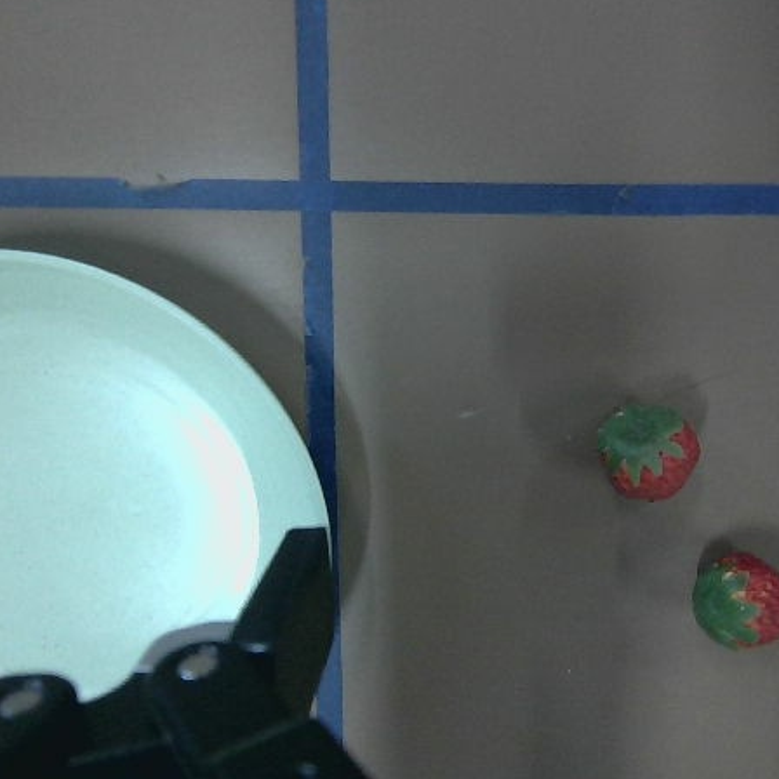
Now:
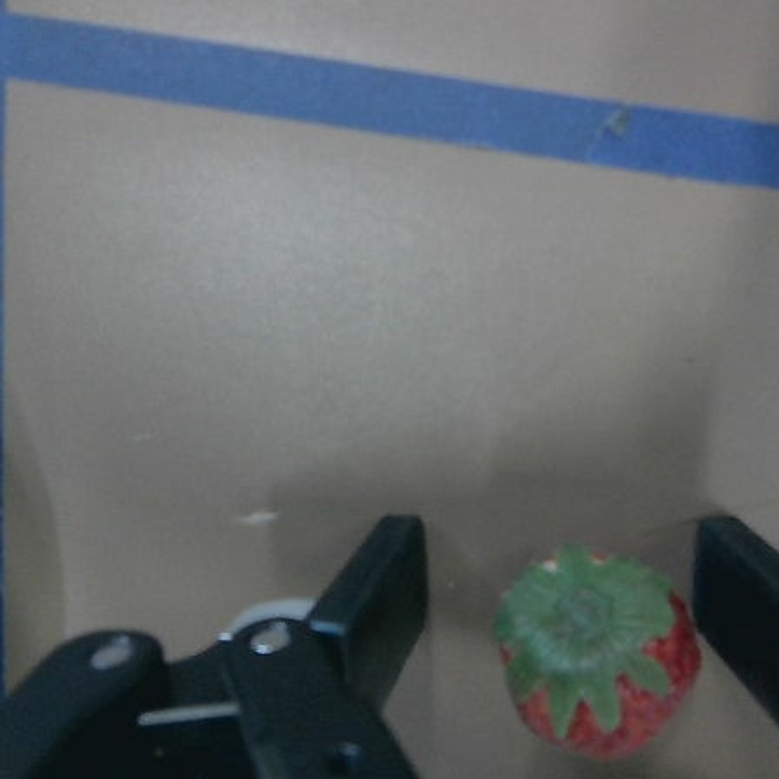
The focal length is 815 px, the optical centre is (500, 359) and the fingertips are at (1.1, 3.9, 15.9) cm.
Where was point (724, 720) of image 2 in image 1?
[720, 495]
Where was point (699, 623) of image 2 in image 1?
[699, 432]
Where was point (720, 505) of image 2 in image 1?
[703, 377]
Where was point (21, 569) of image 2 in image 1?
[346, 459]
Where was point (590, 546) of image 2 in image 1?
[639, 405]
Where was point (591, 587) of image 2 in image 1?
[642, 418]
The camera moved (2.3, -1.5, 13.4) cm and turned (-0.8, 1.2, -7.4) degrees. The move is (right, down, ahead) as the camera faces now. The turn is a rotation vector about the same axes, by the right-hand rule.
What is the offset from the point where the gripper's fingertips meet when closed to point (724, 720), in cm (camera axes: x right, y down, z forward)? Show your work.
Match in image 1: (720, 495)
Lens distortion: small
Corrected for the turn = (720, 495) rotated by (0.8, -1.2, 7.4) degrees = (683, 509)
Shift in y = 509 - 720 = -211 px
Pixels from centre = 509 - 359 = 150 px
Depth = (focal length * move down - pixels from centre * move ahead) / shift = (815 * (-1.5) - 150 * 13.4) / (-211) = (-1222.5 - 2010) / (-211) = -3232.5 / (-211) = 15.3 cm
Right of the camera = (x - centre x) * depth / focal length = (724 - 500) * 15.3 / 815 = 4.2 cm
Down from the camera = (y - centre y) * depth / focal length = (720 - 359) * 15.3 / 815 = 6.8 cm
Offset = (right, down, depth) - fingertips = (4.2, 6.8, 15.3) - (1.1, 3.9, 15.9) = (3.1, 2.9, -0.6) cm
Between the fingers? no
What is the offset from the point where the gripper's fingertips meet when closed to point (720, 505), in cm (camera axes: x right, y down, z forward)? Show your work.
Match in image 1: (703, 377)
Lens distortion: small
Corrected for the turn = (703, 377) rotated by (0.8, -1.2, 7.4) degrees = (682, 390)
Shift in y = 390 - 505 = -115 px
Pixels from centre = 390 - 359 = 31 px
Depth = (focal length * move down - pixels from centre * move ahead) / shift = (815 * (-1.5) - 31 * 13.4) / (-115) = (-1222.5 - 415.4) / (-115) = -1637.9 / (-115) = 14.2 cm
Right of the camera = (x - centre x) * depth / focal length = (720 - 500) * 14.2 / 815 = 3.8 cm
Down from the camera = (y - centre y) * depth / focal length = (505 - 359) * 14.2 / 815 = 2.5 cm
Offset = (right, down, depth) - fingertips = (3.8, 2.5, 14.2) - (1.1, 3.9, 15.9) = (2.7, -1.4, -1.7) cm
Between the fingers? maybe
